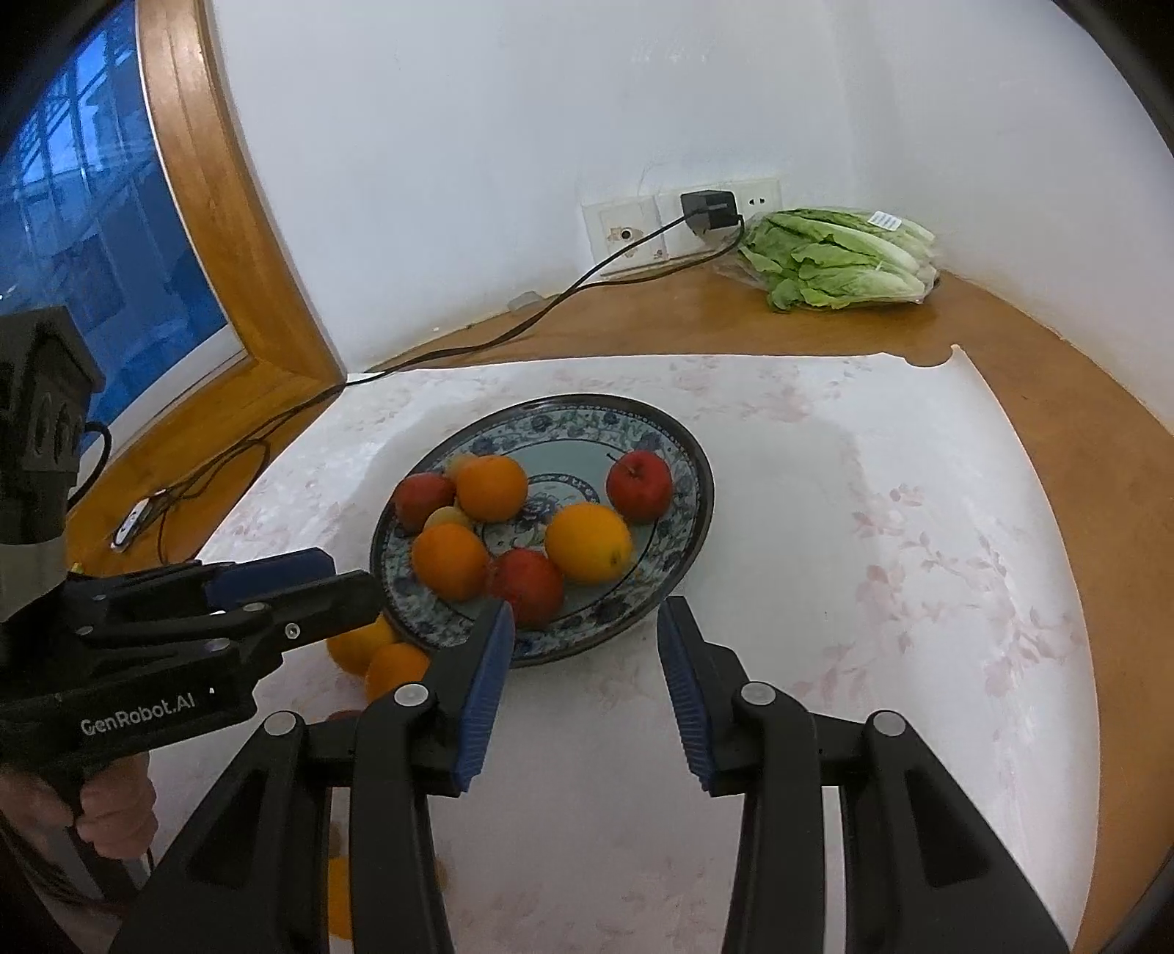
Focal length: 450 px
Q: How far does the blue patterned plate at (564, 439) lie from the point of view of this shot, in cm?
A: 26.7 centimeters
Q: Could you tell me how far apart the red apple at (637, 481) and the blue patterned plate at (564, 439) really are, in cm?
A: 8.8 centimeters
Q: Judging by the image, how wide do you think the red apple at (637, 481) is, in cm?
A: 2.9 centimeters
